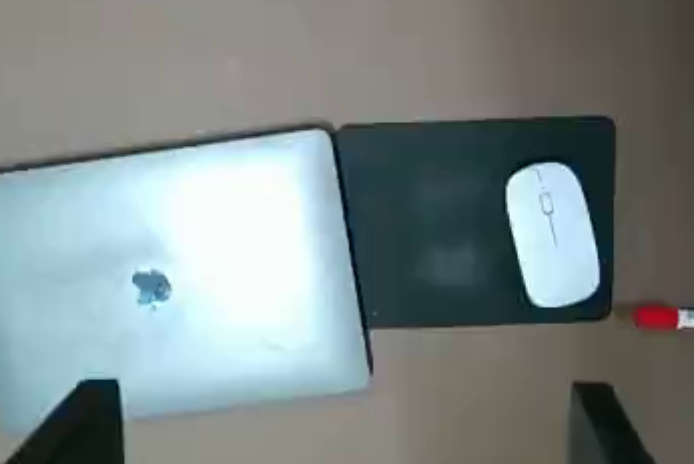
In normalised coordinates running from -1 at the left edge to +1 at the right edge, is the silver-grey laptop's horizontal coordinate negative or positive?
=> Negative.
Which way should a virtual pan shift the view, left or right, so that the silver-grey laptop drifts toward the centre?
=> Left.
